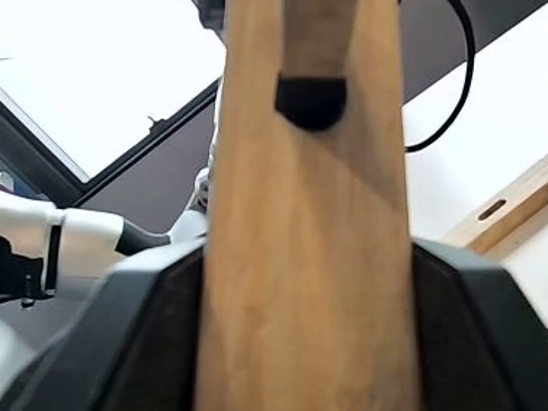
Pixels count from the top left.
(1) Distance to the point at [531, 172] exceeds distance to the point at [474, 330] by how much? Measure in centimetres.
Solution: 34.3
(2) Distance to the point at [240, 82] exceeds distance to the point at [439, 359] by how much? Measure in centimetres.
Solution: 2.7
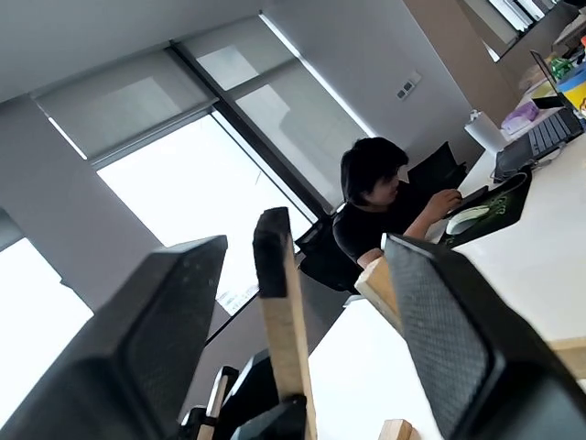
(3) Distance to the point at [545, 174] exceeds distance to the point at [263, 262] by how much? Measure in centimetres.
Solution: 59.2
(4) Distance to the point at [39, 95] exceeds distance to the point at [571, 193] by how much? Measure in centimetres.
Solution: 122.8
